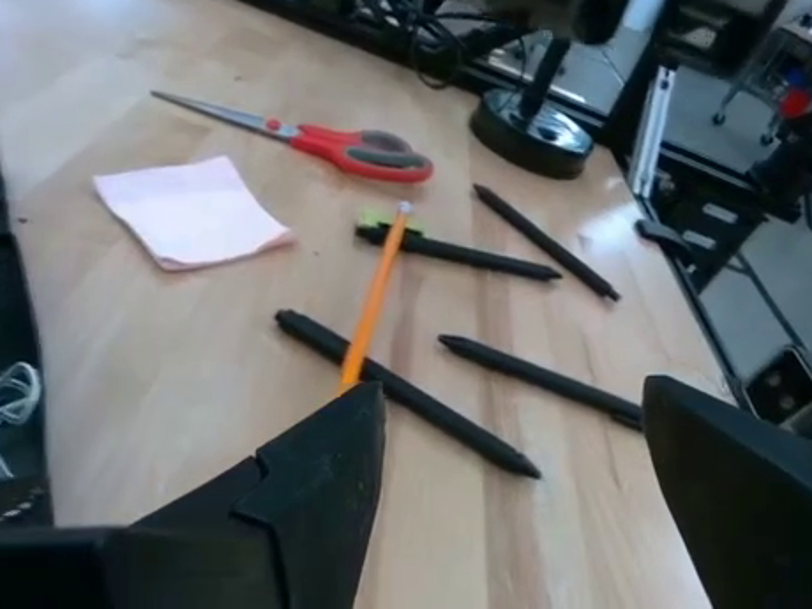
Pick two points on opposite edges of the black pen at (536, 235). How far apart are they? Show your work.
Real size: about 14.1 cm
Opposite edges: (474, 186), (618, 300)
Size in the image = sqrt((618 - 474)^2 + (300 - 186)^2) = 184 px
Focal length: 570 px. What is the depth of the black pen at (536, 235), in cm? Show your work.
Depth = focal length * real size / size in the image = 570 * 14.1 / 184 = 43.7 cm
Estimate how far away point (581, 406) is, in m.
0.307
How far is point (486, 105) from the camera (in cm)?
55.2
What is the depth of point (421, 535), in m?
0.215
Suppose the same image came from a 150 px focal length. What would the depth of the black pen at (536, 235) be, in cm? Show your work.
Depth = focal length * real size / size in the image = 150 * 14.1 / 184 = 11.5 cm
